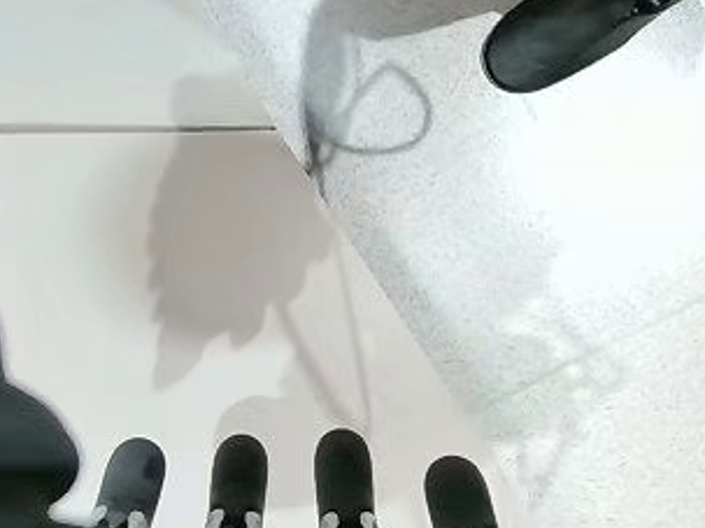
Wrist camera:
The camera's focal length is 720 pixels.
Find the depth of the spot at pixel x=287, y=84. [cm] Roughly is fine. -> 61
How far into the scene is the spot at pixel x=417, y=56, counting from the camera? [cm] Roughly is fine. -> 59
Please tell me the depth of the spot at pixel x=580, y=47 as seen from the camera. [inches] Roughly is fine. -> 22
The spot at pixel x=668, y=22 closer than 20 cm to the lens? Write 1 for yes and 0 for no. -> 0
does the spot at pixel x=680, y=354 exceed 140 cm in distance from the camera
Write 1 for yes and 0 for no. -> 0
